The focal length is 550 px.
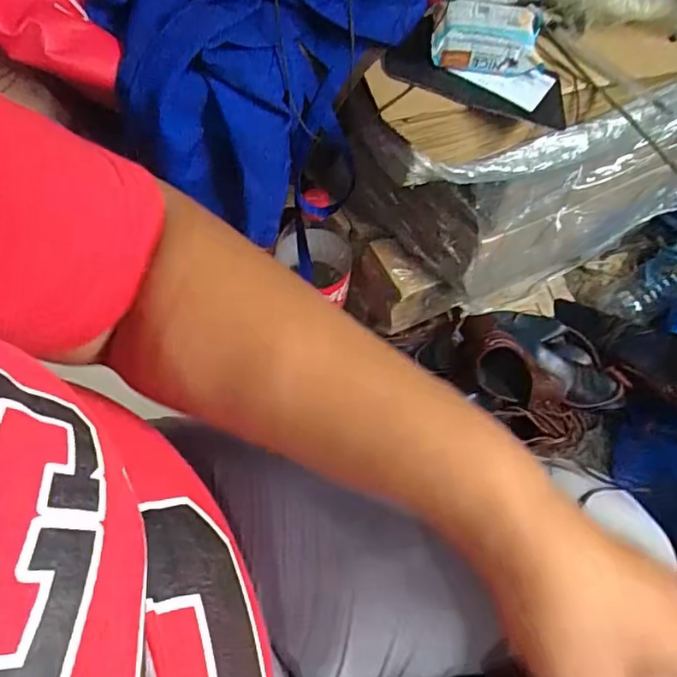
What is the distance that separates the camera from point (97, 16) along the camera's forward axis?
0.39m

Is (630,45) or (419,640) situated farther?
(630,45)

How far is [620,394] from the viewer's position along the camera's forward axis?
0.75 metres

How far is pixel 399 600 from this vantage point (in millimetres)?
288

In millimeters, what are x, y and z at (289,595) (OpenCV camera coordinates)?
(-26, 135, 292)

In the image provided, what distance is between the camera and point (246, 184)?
0.46 metres

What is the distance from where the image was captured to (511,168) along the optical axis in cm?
46.2

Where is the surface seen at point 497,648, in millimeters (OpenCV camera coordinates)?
(82, 160, 289)

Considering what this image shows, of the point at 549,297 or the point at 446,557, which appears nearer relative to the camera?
the point at 446,557

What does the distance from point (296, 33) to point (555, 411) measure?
22.93 inches

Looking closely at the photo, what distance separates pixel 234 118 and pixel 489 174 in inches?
8.27

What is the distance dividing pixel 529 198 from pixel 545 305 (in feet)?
1.43

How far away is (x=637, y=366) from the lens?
0.78 meters

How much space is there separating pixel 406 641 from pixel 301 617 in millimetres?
55

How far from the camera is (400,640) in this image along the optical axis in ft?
0.94

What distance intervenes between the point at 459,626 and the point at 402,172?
12.81 inches

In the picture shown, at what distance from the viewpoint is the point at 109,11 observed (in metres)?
0.39

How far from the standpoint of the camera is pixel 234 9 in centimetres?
39.7

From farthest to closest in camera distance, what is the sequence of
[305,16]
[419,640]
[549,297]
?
1. [549,297]
2. [305,16]
3. [419,640]

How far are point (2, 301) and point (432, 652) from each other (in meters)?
0.26

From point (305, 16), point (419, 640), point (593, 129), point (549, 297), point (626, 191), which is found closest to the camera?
point (419, 640)

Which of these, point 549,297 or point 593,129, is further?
point 549,297

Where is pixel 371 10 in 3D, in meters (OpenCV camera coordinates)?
(0.025, -0.246, 0.413)
